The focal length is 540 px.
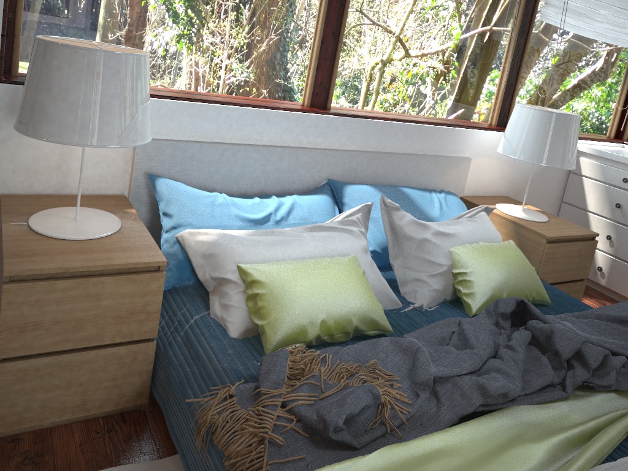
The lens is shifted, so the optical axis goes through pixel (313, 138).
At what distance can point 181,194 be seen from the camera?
6.60 feet

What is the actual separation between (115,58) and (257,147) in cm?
90

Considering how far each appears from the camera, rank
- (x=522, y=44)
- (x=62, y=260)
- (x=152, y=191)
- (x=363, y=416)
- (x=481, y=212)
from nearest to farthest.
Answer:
(x=363, y=416), (x=62, y=260), (x=152, y=191), (x=481, y=212), (x=522, y=44)

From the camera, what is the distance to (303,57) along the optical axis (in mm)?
2554

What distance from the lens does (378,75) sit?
280 cm

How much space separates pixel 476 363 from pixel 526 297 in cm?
81

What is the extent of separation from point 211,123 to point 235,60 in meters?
0.33

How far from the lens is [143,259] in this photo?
158 cm

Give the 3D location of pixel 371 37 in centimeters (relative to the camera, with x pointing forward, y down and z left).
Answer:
(272, -52, -29)

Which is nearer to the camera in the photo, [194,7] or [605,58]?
[194,7]

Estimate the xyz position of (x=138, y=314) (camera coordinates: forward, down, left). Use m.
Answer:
(1.60, 0.53, 0.52)

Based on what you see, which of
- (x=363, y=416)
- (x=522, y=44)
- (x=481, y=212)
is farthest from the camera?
(x=522, y=44)

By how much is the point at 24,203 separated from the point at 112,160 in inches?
13.7

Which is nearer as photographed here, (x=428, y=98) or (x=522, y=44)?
(x=428, y=98)

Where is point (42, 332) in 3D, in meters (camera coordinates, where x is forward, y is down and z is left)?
(1.47, 0.53, 0.74)

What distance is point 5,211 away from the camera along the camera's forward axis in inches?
69.0

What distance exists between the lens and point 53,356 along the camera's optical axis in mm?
1498

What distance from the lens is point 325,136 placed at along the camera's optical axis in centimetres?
255

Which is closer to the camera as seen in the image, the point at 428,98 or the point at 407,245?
the point at 407,245

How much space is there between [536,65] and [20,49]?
290cm

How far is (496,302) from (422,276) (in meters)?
0.38

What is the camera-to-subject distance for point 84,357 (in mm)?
1544

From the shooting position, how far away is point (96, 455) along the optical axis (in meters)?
1.50
